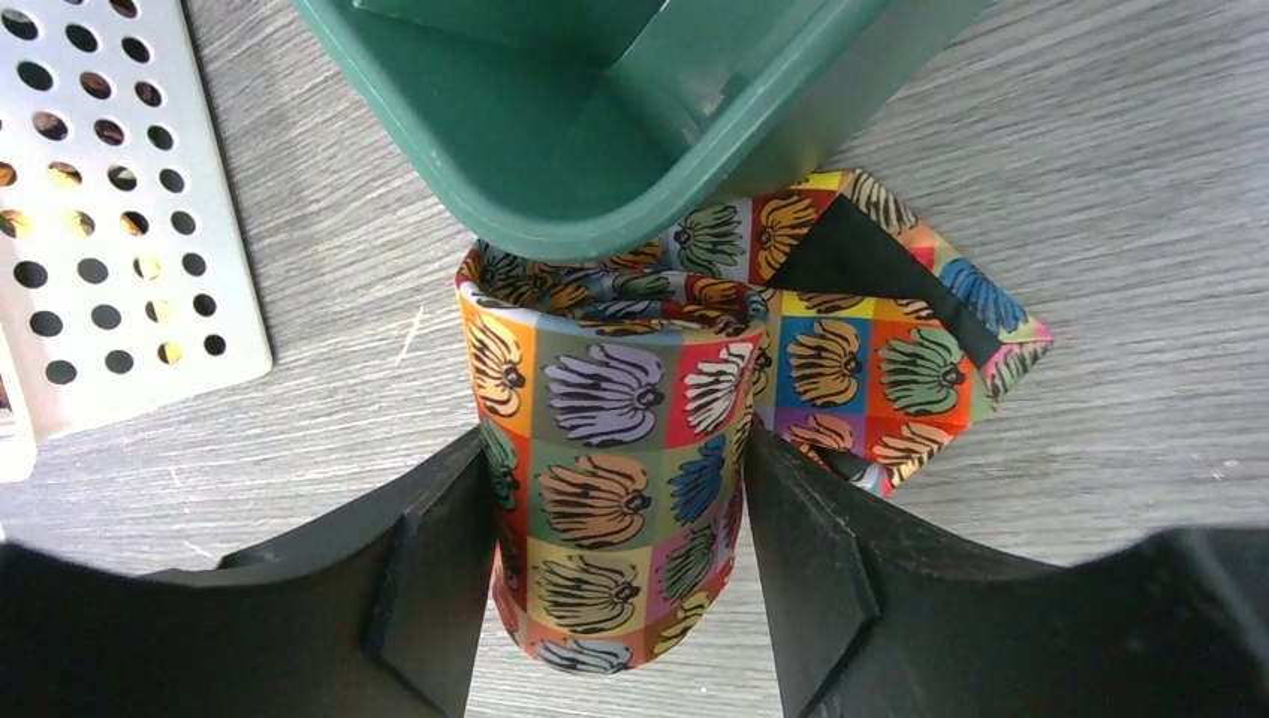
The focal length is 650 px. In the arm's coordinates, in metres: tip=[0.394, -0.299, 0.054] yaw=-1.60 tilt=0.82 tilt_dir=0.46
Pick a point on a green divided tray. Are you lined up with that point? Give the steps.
Green divided tray: pixel (584, 115)
Going straight down, the gripper lands at: (620, 439)
Gap right in the image ≈ -0.007 m
Gap up in the image ≈ 0.071 m
Image right, in the arm's axes = (cos(yaw), sin(yaw)) = (cos(-1.60), sin(-1.60)) = (-0.029, -1.000)
Image up, in the arm's axes = (-sin(yaw), cos(yaw)) = (1.000, -0.029)
Move = gap right · image right + gap up · image up = -0.007 · (-0.029, -1.000) + 0.071 · (1.000, -0.029) = (0.071, 0.005) m
Target = tip + move = (0.394, -0.299) + (0.071, 0.005) = (0.465, -0.294) m
Length of the move = √(0.071² + 0.005²) = 0.071 m
Lined up (within 0.02 m)? 0.071 ≥ 0.02, so no
